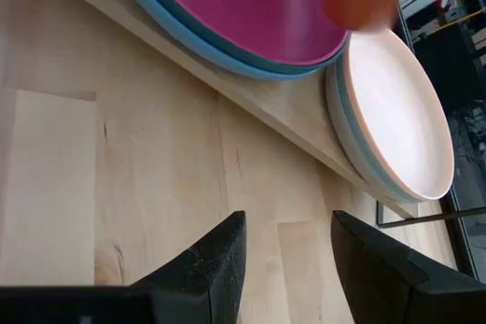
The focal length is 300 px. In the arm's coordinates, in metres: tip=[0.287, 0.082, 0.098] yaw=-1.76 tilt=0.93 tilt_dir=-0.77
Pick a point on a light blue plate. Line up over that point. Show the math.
Light blue plate: pixel (201, 47)
Going straight down, the gripper lands at: (174, 251)
Gap right in the image ≈ -0.023 m (measured parallel to the ground, though from here the point appears right of the landing spot)
Gap up in the image ≈ 0.101 m
Image right, in the arm's axes = (cos(yaw), sin(yaw)) = (cos(-1.76), sin(-1.76)) = (-0.188, -0.982)
Image up, in the arm's axes = (-sin(yaw), cos(yaw)) = (0.982, -0.188)
Move = gap right × image right + gap up × image up = -0.023 × (-0.188, -0.982) + 0.101 × (0.982, -0.188) = (0.104, 0.004) m
Goal = tip + move = (0.287, 0.082) + (0.104, 0.004) = (0.391, 0.086) m
Length of the move = √(0.104² + 0.004²) = 0.104 m
Lined up before moving (within 0.02 m)? 0.104 ≥ 0.02, so no
